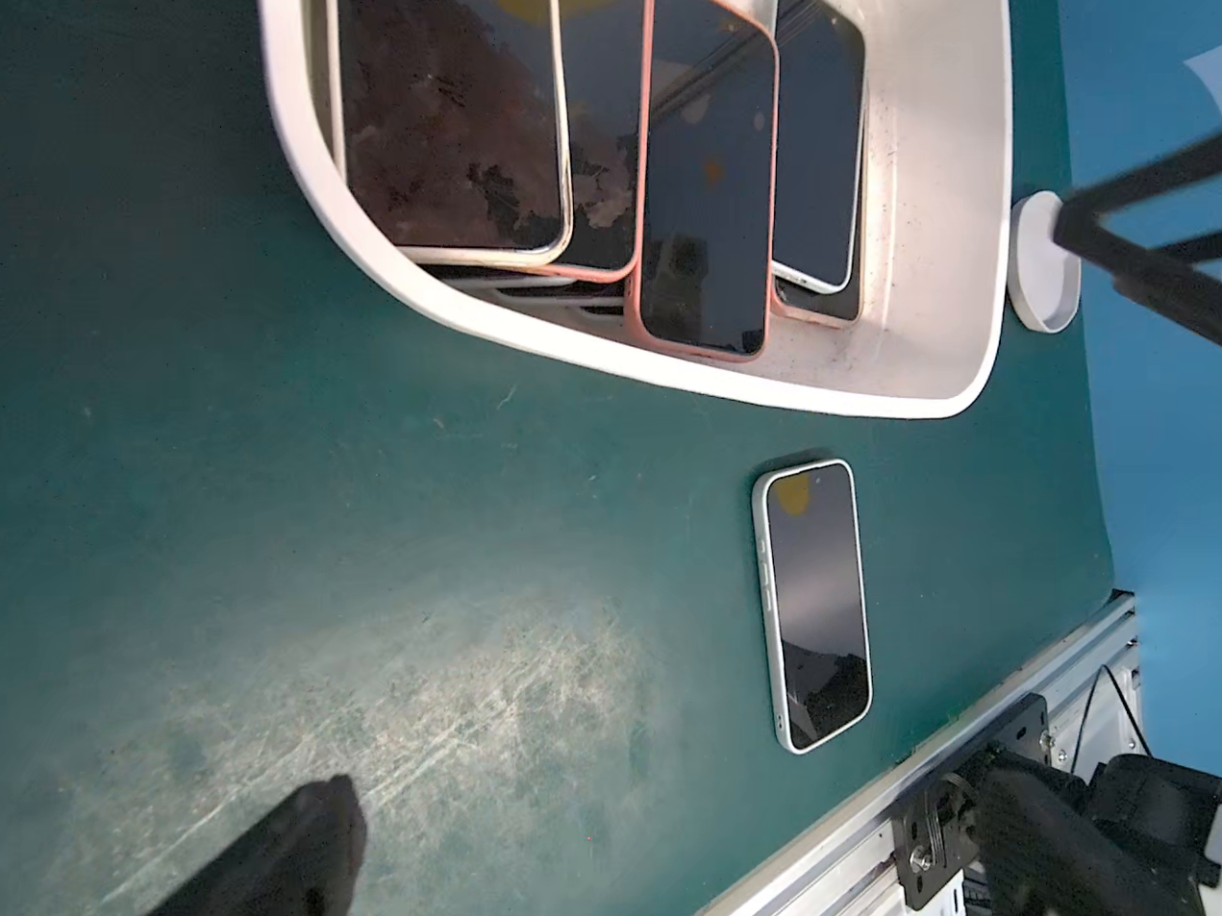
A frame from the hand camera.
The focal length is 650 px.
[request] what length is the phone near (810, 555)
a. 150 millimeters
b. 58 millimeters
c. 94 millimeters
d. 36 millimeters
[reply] a
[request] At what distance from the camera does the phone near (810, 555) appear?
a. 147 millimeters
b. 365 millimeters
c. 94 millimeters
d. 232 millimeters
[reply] b
